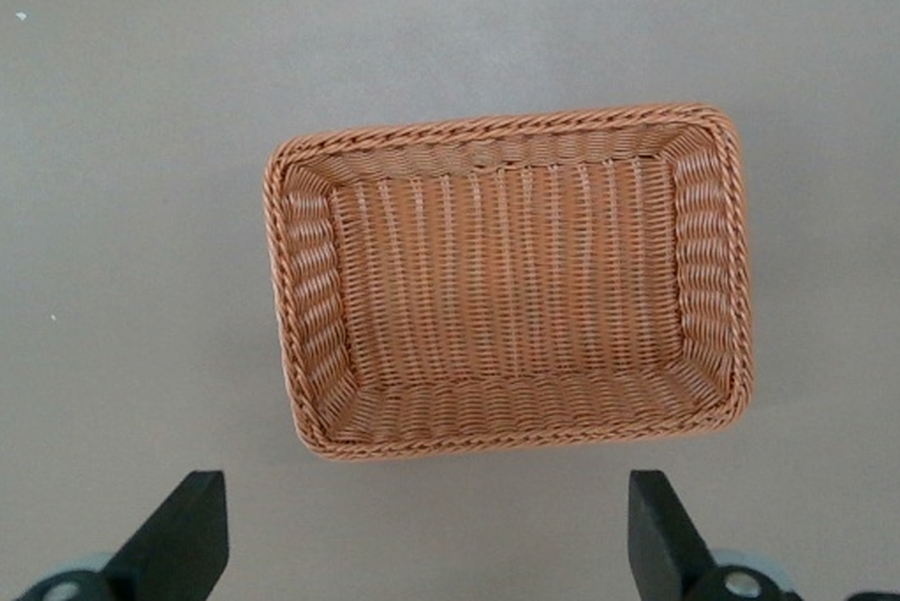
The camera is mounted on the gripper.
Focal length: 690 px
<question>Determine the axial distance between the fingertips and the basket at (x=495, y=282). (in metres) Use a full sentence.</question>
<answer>Moving straight along its axis, the tool tip reaches the level of the basket at (x=495, y=282) after 0.392 metres.</answer>
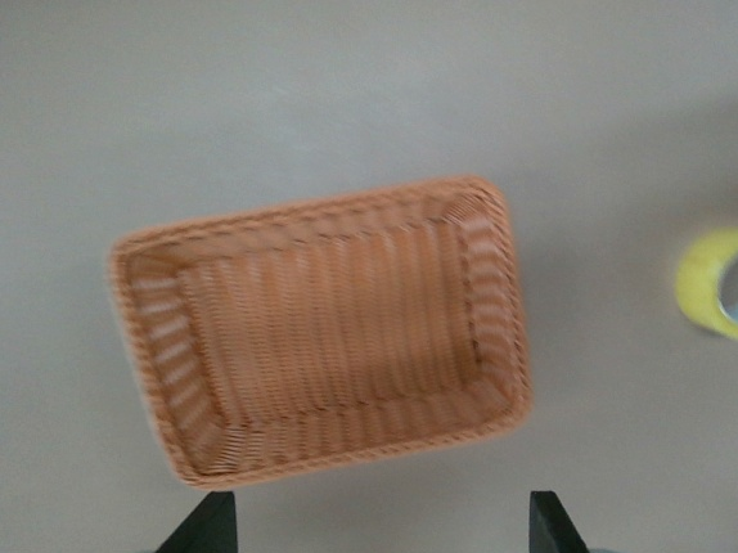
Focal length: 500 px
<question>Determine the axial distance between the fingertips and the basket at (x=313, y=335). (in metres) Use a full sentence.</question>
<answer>Moving straight along its axis, the tool tip reaches the level of the basket at (x=313, y=335) after 0.340 metres.</answer>
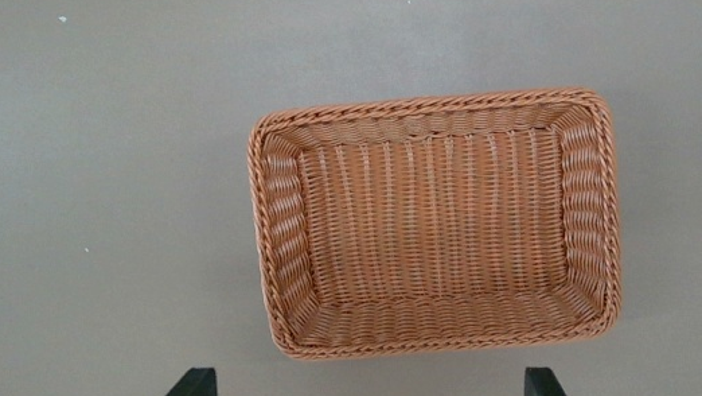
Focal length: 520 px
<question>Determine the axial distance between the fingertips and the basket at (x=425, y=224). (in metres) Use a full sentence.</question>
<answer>Moving straight along its axis, the tool tip reaches the level of the basket at (x=425, y=224) after 0.391 metres.</answer>
